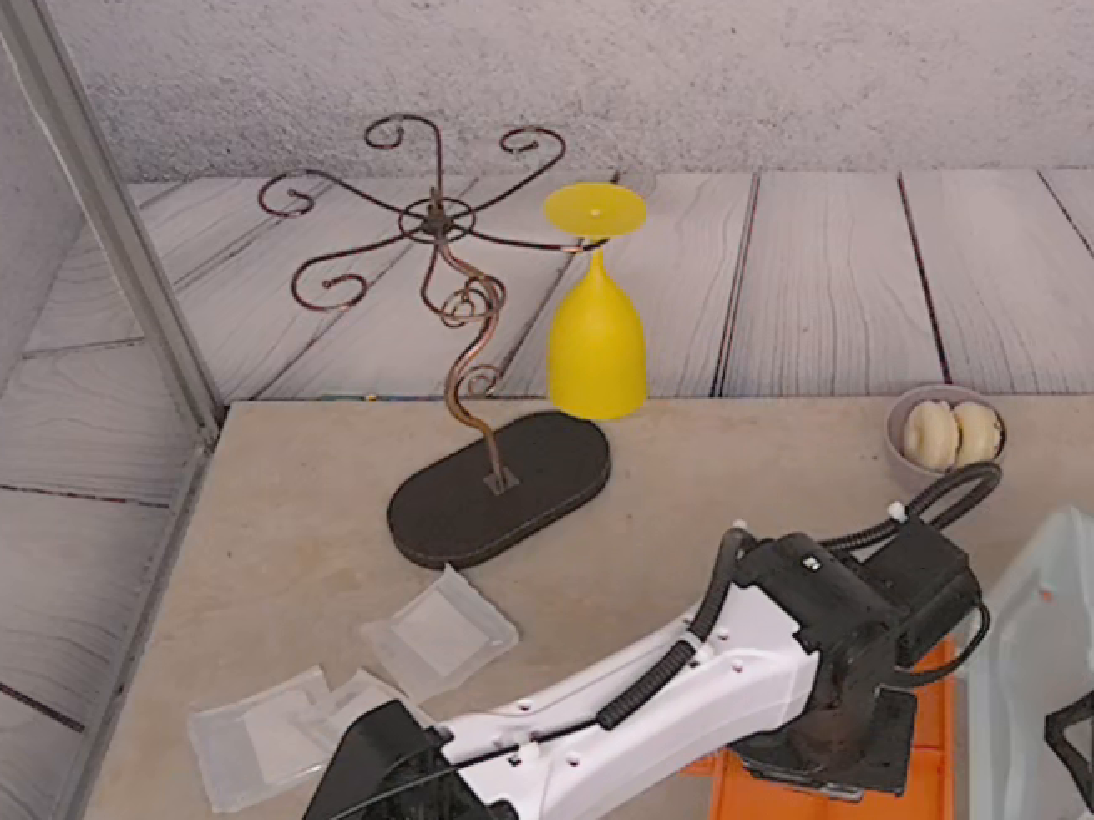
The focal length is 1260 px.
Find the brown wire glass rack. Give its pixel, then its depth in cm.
(458, 495), 115.0 cm
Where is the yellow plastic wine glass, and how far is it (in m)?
(597, 329), 0.965 m
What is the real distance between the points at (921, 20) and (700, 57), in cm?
17.4
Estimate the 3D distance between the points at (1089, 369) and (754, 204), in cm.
38.7
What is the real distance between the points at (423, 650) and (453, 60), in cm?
47.8
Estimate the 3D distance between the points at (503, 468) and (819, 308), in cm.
33.0
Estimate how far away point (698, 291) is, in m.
1.173
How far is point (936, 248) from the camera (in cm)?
114.3
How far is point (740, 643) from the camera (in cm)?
58.2
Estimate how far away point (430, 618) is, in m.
1.068
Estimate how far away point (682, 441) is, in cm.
121.7
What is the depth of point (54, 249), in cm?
102.6
